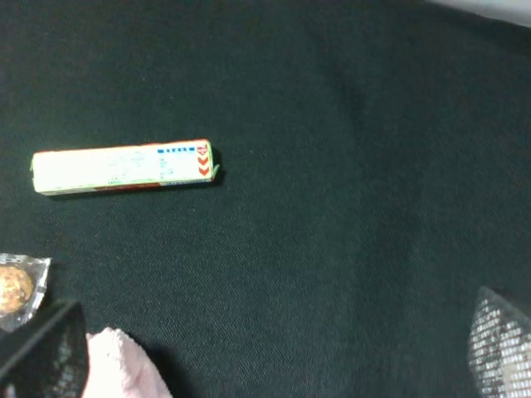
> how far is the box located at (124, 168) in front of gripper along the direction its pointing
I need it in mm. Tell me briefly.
Around 254mm forward.
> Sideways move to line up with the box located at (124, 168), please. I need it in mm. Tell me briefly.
107mm to the left or so.
